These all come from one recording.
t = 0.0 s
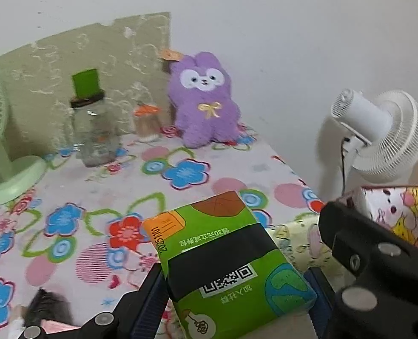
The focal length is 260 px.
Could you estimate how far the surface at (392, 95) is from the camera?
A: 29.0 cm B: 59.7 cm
B: 59.7 cm
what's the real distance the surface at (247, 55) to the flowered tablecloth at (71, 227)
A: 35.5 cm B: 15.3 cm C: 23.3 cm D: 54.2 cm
D: 54.2 cm
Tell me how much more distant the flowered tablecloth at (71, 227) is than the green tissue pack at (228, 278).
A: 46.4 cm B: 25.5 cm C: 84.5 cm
B: 25.5 cm
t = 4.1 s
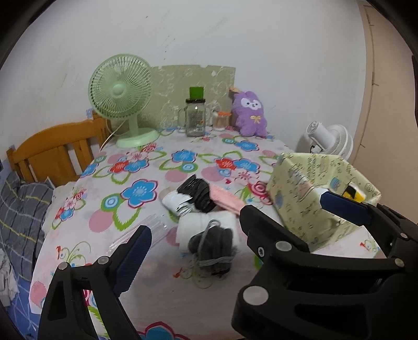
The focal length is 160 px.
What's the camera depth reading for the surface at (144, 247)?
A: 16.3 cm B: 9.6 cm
B: 9.6 cm
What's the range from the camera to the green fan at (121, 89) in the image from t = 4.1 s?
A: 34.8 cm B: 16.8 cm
A: 34.8 cm
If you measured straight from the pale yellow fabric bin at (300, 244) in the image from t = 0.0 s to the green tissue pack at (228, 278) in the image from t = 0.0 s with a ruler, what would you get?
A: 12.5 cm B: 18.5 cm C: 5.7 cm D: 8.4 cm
A: 12.5 cm
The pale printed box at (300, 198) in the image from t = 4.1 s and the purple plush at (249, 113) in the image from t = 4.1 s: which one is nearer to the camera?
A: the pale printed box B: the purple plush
A: the pale printed box
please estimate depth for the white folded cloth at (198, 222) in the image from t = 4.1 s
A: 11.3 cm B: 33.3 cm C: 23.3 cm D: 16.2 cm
C: 23.3 cm
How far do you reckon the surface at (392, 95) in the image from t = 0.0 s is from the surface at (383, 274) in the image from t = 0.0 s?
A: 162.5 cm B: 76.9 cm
B: 76.9 cm
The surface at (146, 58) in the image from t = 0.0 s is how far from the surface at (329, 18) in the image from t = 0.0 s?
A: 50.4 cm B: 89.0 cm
A: 50.4 cm
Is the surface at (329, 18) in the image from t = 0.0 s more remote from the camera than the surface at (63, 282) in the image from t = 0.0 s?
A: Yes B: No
A: Yes
